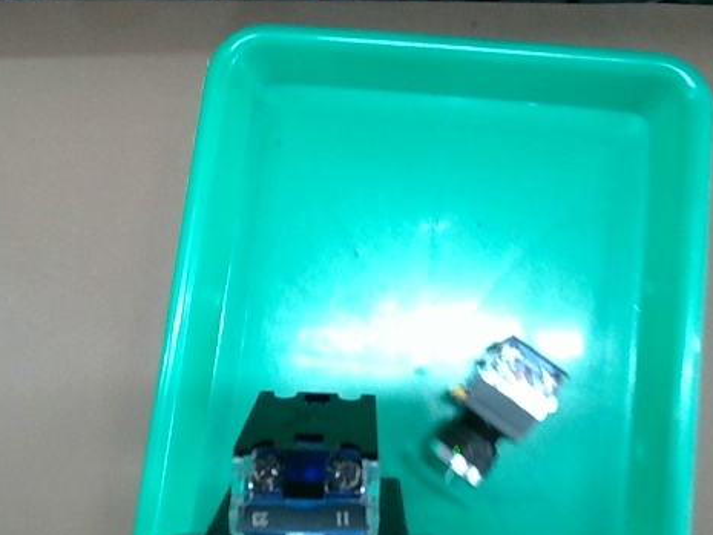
(1) For the log: distance between the spot at (92, 13) and the blue-black button seen at (301, 500) (centimeters)?
Solution: 33.9 cm.
(2) Which has the larger distance to the camera, the spot at (462, 261) or the blue-black button seen at (301, 500)?
Solution: The spot at (462, 261).
(3) How far is the green tray seen at (324, 129) from where the picture was taken (centimeters)?
Solution: 32.8 cm.
(4) Is the spot at (358, 431) more in the foreground than the spot at (629, 333)?
Solution: Yes.
(5) Please verify whether the lens is less than 10 cm from the spot at (687, 115).
Solution: No.
(6) Distance from the spot at (370, 149) to the green tray seen at (324, 129) (centimeters)?
Solution: 2.8 cm.
(7) How distant is the spot at (629, 333) from the spot at (423, 169) (centimeters)?
Solution: 13.4 cm.
